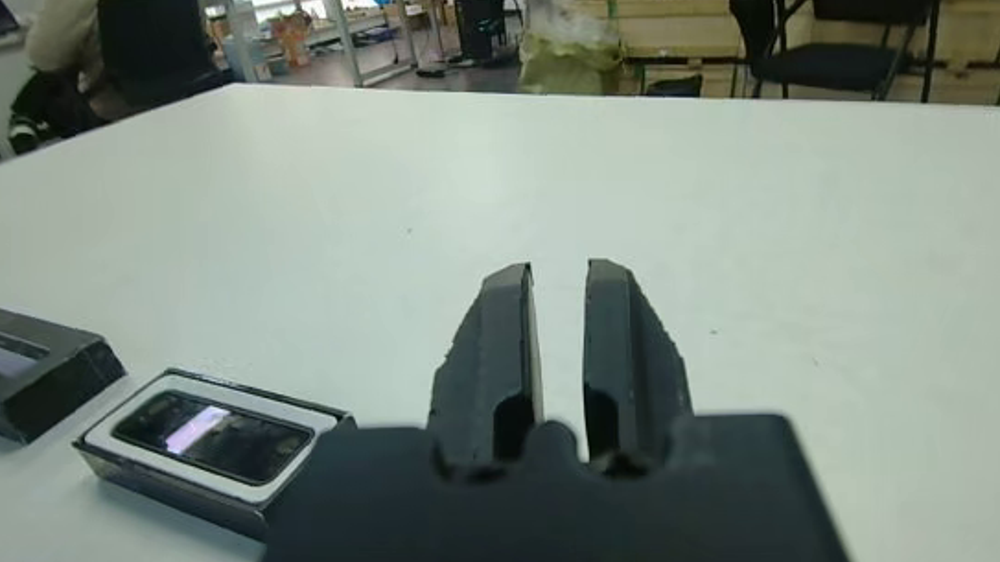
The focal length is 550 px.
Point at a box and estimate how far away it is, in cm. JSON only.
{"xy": [124, 465], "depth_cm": 20.7}
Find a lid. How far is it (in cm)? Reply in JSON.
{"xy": [30, 367], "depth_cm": 25.6}
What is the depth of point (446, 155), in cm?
54.0
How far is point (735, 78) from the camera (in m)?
2.551
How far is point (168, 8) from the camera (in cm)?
174.8
